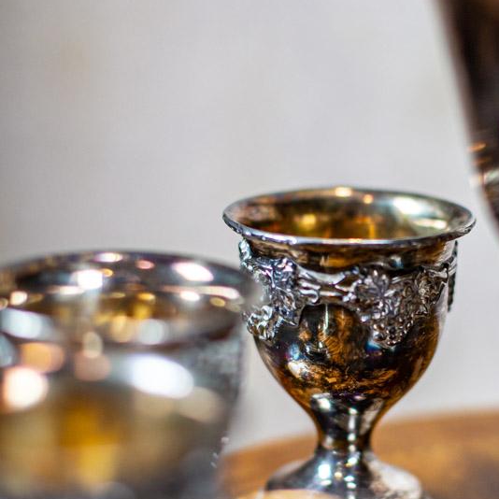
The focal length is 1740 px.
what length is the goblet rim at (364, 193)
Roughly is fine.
roughly 7 centimeters

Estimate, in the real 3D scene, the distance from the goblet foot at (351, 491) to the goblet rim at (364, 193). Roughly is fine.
roughly 9 centimeters

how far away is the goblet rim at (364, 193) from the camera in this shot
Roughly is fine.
roughly 54 centimeters

